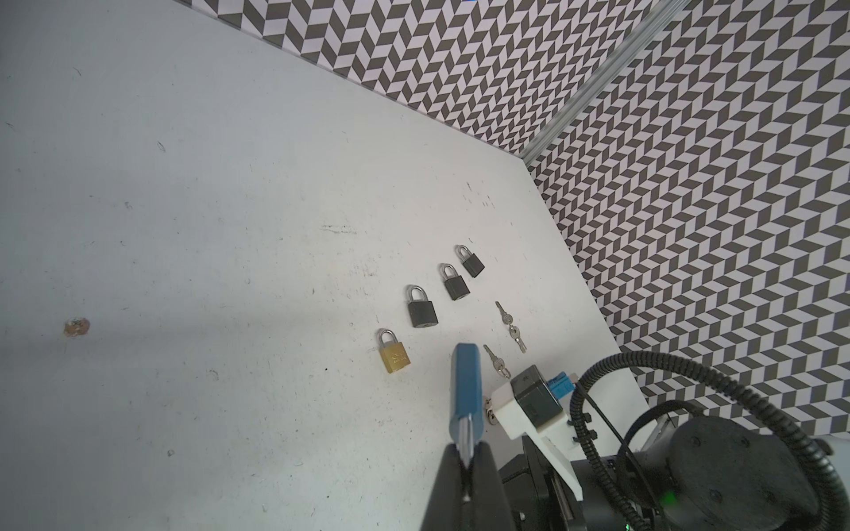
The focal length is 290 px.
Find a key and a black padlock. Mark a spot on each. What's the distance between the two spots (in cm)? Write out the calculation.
Key: pixel (500, 367), depth ≈ 40.5 cm
Black padlock: pixel (456, 286), depth ≈ 41.3 cm
Difference in the image plane ≈ 11.8 cm
Depth difference = 41.3 − 40.5 = 0.8 cm
Distance = √(difference in the image plane² + depth difference²) = √(11.8² + 0.8²) = 11.8 cm
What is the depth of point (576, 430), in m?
0.237
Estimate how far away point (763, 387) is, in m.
0.575
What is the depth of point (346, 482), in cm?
23.7
